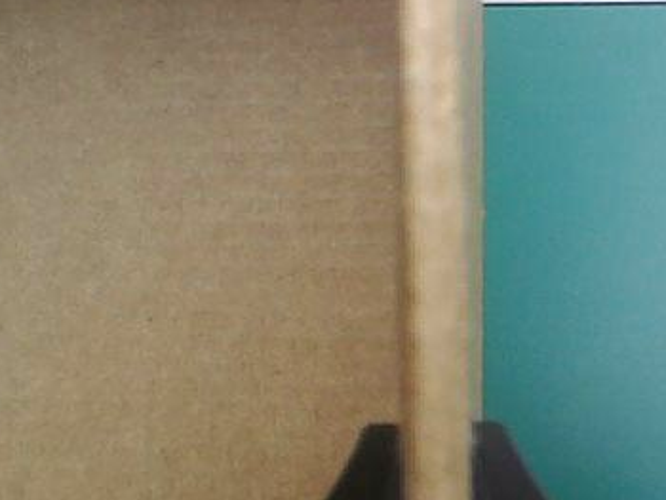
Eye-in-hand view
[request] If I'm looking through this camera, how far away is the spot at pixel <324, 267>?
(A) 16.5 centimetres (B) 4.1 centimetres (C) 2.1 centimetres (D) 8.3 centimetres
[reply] (A) 16.5 centimetres
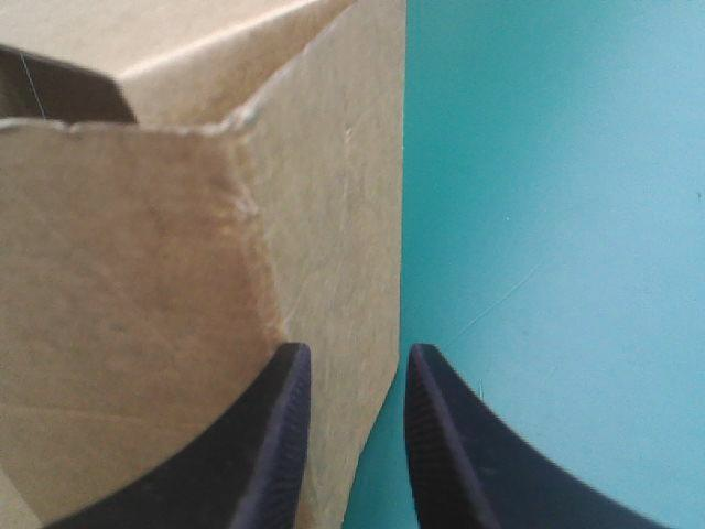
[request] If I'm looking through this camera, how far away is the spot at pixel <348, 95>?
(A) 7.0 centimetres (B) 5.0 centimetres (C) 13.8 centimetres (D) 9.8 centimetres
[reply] (C) 13.8 centimetres
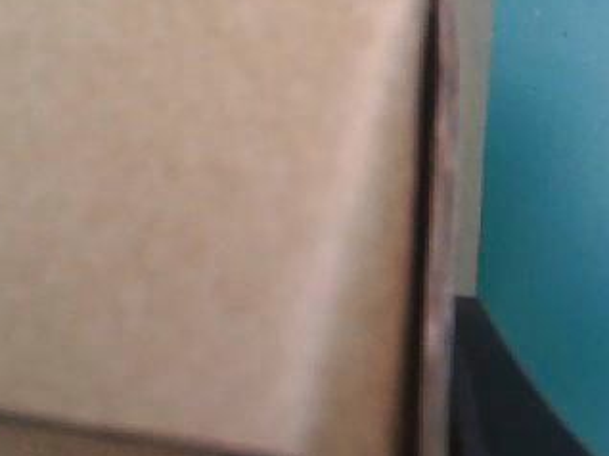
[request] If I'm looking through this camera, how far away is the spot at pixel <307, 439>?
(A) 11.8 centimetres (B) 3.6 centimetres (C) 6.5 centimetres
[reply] (C) 6.5 centimetres
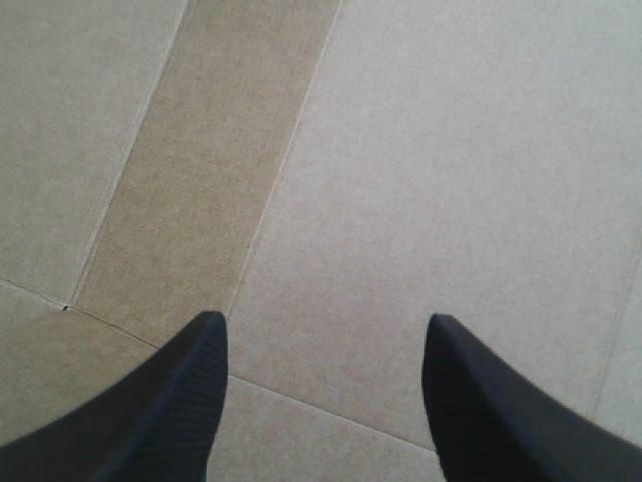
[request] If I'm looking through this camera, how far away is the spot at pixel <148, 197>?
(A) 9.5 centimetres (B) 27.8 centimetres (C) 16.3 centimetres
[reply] (B) 27.8 centimetres
